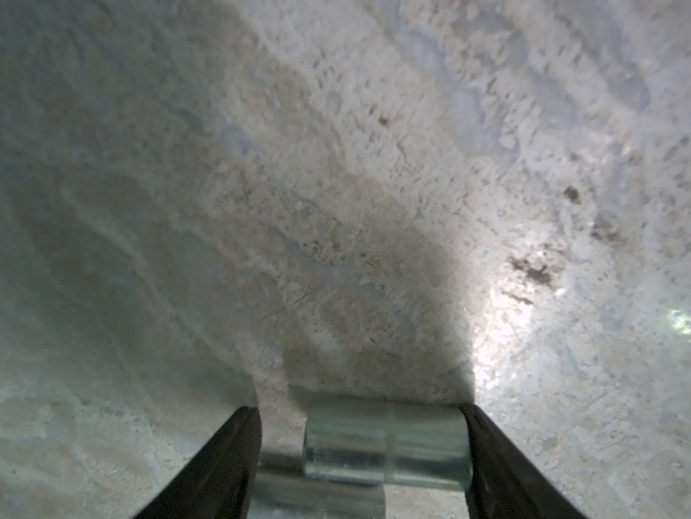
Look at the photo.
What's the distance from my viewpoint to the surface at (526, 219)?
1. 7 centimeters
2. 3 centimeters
1.
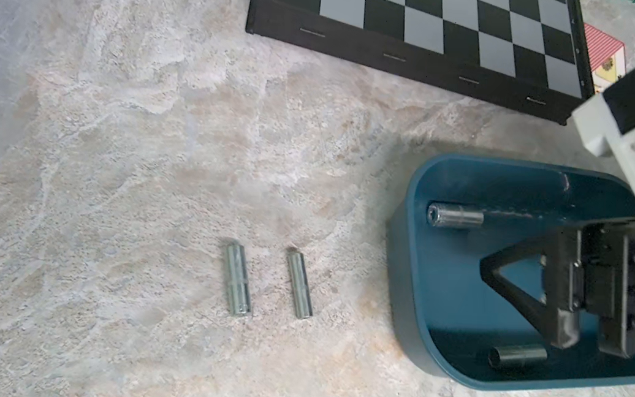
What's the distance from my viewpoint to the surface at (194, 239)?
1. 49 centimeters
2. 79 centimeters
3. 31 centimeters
3.
